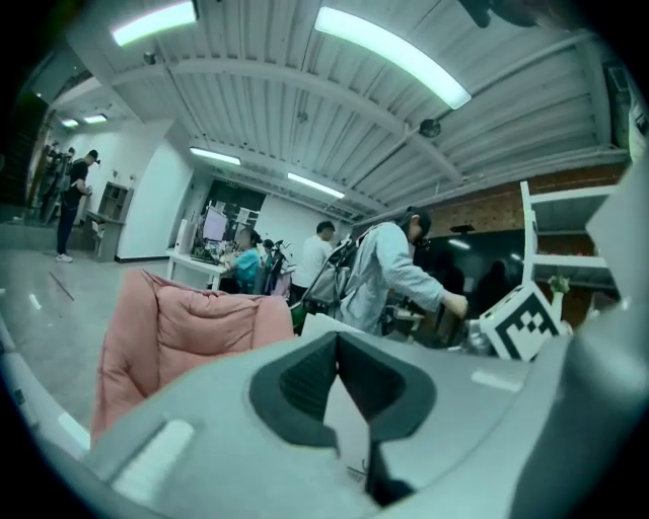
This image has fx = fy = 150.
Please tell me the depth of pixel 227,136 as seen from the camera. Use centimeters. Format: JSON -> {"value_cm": 215.0}
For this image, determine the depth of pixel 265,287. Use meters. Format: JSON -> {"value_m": 1.534}
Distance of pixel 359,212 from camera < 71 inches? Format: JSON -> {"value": false}
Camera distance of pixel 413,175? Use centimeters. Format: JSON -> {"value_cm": 222.7}
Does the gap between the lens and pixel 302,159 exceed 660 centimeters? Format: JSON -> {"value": false}
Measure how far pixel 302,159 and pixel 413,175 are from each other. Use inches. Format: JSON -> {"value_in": 81.3}
